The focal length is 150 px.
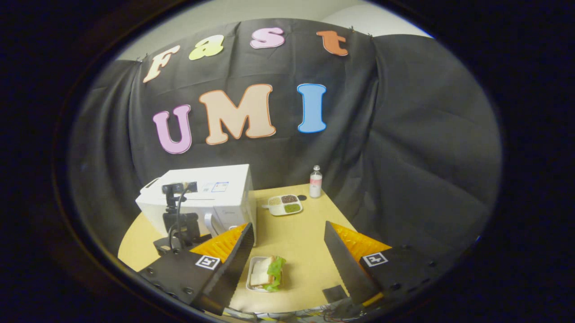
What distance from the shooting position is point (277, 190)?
821 millimetres

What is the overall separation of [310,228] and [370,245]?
19.53 inches

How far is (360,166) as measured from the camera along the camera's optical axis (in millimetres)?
902

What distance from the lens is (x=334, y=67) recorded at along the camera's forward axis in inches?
23.99

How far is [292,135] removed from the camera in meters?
0.744

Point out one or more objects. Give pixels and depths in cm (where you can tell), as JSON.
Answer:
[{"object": "desk", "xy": [296, 233], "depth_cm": 50.8}, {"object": "sandwich", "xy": [266, 273]}]

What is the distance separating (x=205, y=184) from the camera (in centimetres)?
42.9

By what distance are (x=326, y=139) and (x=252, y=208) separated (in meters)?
0.566

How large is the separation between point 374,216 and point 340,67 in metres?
1.116

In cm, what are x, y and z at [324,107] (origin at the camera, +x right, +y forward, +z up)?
(20.2, 70.7, 35.3)

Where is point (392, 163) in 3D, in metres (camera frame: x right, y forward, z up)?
(0.601, 0.660, 0.009)

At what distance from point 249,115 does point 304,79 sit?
35.8cm

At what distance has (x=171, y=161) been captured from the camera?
64.8cm

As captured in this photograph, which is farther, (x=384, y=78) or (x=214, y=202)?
(x=384, y=78)

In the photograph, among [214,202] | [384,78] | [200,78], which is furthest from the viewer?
[384,78]

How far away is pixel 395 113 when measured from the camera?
0.579m

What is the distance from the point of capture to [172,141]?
0.608 m

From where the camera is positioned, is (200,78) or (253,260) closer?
(253,260)
